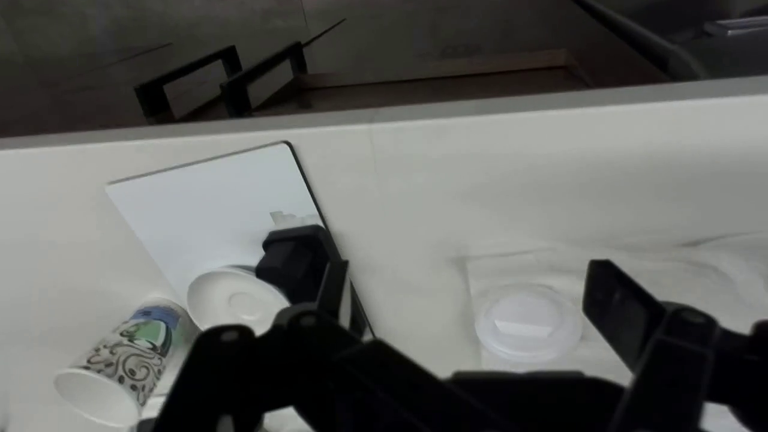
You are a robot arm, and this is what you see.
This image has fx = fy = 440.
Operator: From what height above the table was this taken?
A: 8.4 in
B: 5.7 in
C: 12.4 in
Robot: C
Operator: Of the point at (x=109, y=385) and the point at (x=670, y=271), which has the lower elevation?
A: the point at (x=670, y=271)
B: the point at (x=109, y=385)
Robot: A
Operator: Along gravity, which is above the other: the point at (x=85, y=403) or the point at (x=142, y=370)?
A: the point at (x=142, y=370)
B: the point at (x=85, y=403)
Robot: B
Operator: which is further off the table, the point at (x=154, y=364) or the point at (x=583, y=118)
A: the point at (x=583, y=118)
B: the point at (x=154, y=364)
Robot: B
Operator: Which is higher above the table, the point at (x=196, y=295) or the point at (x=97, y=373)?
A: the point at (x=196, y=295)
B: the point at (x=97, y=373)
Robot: B
